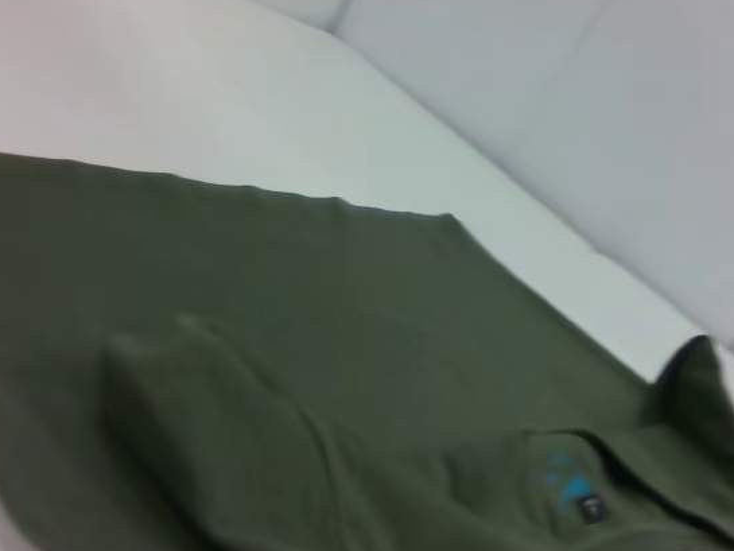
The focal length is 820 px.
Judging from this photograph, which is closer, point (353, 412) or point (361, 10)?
point (353, 412)

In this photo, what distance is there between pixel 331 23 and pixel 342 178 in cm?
68.0

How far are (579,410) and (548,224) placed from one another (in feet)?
1.517

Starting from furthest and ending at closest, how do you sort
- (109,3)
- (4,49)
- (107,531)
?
(109,3) > (4,49) > (107,531)

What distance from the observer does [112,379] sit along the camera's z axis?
31.9 centimetres

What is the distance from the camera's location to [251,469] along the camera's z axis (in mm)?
312

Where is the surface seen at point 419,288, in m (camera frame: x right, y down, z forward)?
(0.036, 0.009, 0.569)

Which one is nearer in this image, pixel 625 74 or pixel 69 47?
pixel 69 47

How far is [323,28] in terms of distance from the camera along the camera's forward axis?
4.258 feet

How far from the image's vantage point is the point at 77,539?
0.256 metres

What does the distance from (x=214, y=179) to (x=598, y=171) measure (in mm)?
604

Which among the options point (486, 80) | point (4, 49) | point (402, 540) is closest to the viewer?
point (402, 540)

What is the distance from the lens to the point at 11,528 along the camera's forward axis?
9.85 inches

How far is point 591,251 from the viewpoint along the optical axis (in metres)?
0.965

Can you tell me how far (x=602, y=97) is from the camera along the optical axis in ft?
3.347

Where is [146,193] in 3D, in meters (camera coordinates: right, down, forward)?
(-0.129, -0.048, 0.481)

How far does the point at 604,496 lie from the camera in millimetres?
432

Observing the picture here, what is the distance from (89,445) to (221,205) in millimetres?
252

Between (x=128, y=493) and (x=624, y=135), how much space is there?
0.849 metres

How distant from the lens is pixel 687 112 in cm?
94.6

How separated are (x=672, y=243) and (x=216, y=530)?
0.785 metres

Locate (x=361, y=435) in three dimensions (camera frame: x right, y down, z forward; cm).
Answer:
(-0.2, 7.4, 37.7)

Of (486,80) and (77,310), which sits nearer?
(77,310)
